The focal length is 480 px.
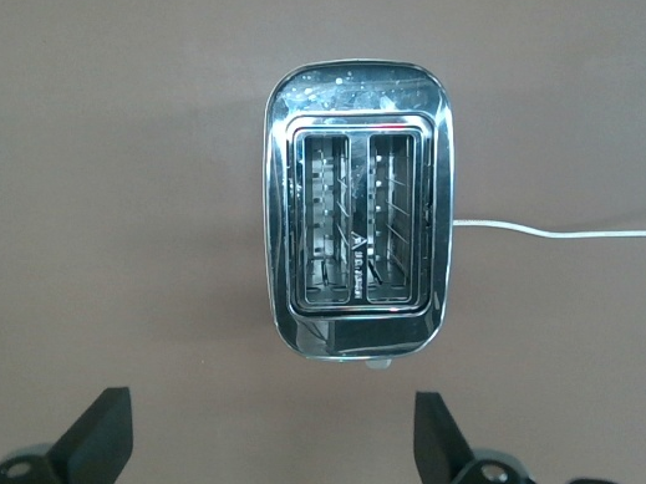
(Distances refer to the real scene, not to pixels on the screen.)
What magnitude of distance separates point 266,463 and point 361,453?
12.5cm

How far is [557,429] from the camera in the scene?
646 millimetres

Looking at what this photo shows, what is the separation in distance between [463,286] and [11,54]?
59.8 cm

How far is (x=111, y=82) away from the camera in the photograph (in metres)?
0.539

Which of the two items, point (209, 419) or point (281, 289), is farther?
point (209, 419)

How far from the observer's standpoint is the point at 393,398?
24.73 inches

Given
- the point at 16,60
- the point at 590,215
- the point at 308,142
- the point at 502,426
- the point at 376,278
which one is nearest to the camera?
the point at 308,142

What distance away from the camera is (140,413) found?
0.618 meters

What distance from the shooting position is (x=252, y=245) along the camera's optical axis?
58.2 cm

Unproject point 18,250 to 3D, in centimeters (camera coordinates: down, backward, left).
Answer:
(1.1, -57.0, 37.0)

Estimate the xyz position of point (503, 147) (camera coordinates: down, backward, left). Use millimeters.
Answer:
(-112, -571, -213)

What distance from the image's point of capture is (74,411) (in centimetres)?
61.3

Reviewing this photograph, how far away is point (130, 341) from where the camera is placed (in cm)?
59.9

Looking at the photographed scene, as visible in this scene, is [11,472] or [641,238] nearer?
[11,472]

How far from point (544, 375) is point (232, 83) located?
1.746 ft

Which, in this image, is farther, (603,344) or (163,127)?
(603,344)

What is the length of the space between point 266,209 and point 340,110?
10.0 cm

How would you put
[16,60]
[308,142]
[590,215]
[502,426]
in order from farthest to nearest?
[502,426] > [590,215] > [16,60] > [308,142]

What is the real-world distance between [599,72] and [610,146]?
0.285 feet

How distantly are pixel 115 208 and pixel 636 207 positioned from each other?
0.630m

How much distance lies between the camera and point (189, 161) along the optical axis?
1.835 feet

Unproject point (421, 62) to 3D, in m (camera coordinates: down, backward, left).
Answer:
(-0.206, -0.548, -0.112)

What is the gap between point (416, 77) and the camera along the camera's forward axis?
1.237ft
